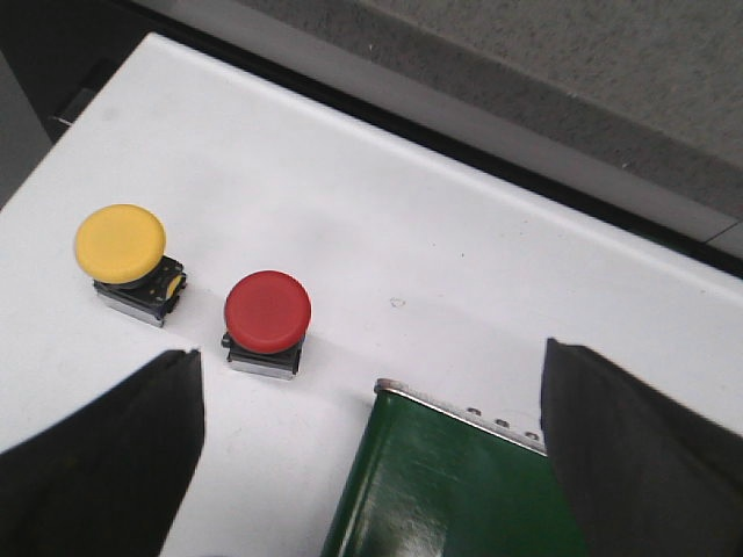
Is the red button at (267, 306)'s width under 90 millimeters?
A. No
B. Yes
B

